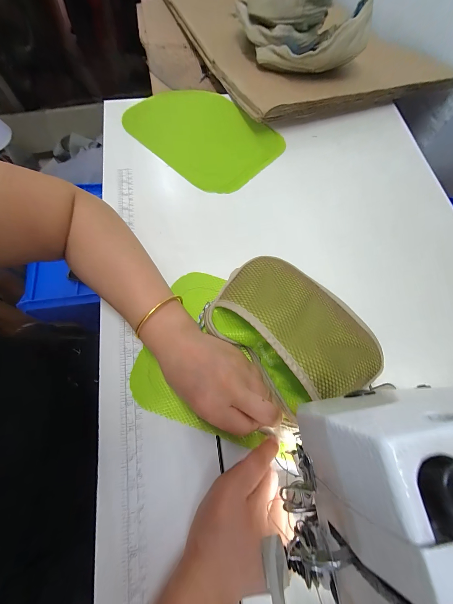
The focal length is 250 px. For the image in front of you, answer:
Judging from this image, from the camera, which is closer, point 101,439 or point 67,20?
point 101,439

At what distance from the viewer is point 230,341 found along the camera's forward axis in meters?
0.259

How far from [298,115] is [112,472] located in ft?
1.823

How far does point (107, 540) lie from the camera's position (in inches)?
9.06

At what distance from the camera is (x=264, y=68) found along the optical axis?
0.439 meters

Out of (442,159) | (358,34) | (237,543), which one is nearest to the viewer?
(237,543)

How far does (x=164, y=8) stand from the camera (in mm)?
595

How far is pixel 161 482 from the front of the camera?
0.831ft

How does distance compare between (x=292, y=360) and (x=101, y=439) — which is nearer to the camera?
(x=292, y=360)

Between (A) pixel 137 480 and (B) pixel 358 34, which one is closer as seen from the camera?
(A) pixel 137 480

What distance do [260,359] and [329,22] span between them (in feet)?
2.032

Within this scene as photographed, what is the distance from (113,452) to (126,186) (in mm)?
353

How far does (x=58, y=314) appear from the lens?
0.591m

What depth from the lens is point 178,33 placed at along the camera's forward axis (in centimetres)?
56.5

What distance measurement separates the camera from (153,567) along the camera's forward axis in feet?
0.750

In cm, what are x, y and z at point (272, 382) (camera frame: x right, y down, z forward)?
(5.2, 9.2, 27.9)

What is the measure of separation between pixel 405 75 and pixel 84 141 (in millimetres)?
1088

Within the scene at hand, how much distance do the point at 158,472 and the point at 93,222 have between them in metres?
0.269

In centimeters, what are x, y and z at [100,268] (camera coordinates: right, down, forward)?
(-13.3, -3.4, 26.6)

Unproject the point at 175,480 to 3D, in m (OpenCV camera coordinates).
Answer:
(-0.052, 0.182, 0.255)

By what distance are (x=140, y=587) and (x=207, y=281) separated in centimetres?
30.2

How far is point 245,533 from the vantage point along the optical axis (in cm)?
17.6

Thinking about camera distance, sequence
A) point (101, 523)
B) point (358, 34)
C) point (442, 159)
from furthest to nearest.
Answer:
point (442, 159)
point (358, 34)
point (101, 523)
